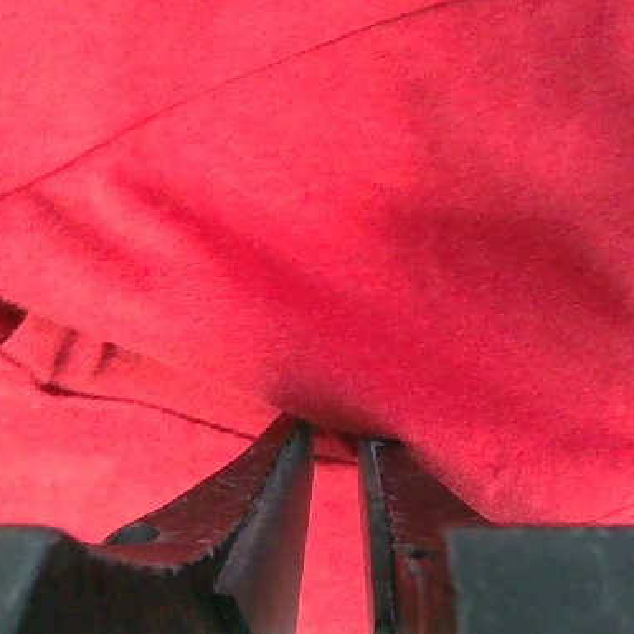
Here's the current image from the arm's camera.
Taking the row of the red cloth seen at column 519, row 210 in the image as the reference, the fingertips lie below it.
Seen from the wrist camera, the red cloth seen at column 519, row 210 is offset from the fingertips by 3.4 centimetres right.
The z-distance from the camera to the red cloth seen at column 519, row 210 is 11.5 centimetres.
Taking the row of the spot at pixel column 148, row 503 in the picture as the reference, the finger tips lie above it.
